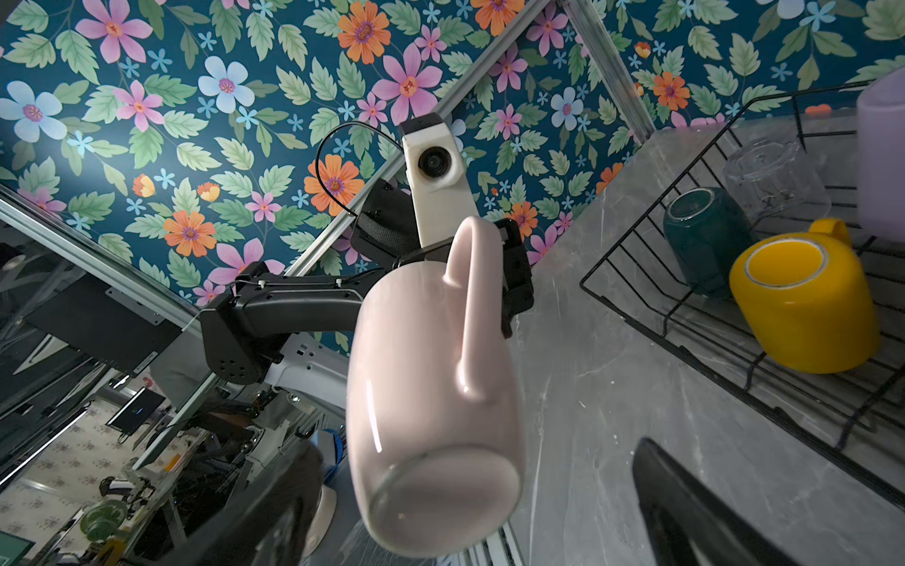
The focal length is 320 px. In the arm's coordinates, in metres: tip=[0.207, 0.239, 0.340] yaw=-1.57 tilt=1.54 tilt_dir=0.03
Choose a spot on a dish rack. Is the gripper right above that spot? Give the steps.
Dish rack: pixel (686, 325)
Where the gripper would land: below the picture
Offset right in the picture ≈ 0.108 m
Offset up in the picture ≈ 0.282 m
Picture right, in the arm's axes = (cos(yaw), sin(yaw)) = (cos(-1.57), sin(-1.57)) = (0.001, -1.000)
Picture up, in the arm's axes = (-sin(yaw), cos(yaw)) = (1.000, 0.001)
Move = offset right * picture right + offset up * picture up = 0.108 * (0.001, -1.000) + 0.282 * (1.000, 0.001) = (0.282, -0.108) m
Goal = tip + move = (0.207, 0.239) + (0.282, -0.108) = (0.489, 0.131) m
Distance to move = sqrt(0.282^2 + (-0.108)^2) = 0.302 m
Lined up (within 0.02 m)? 0.302 >= 0.02, so no
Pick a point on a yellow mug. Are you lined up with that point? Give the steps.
Yellow mug: pixel (796, 278)
Where the gripper would land: below the picture
Offset right in the picture ≈ 0.174 m
Offset up in the picture ≈ 0.161 m
Picture right, in the arm's axes = (cos(yaw), sin(yaw)) = (cos(-1.57), sin(-1.57)) = (0.001, -1.000)
Picture up, in the arm's axes = (-sin(yaw), cos(yaw)) = (1.000, 0.001)
Move = offset right * picture right + offset up * picture up = 0.174 * (0.001, -1.000) + 0.161 * (1.000, 0.001) = (0.161, -0.174) m
Goal = tip + move = (0.207, 0.239) + (0.161, -0.174) = (0.368, 0.065) m
Distance to move = sqrt(0.161^2 + (-0.174)^2) = 0.237 m
Lined up (within 0.02 m)? 0.237 >= 0.02, so no
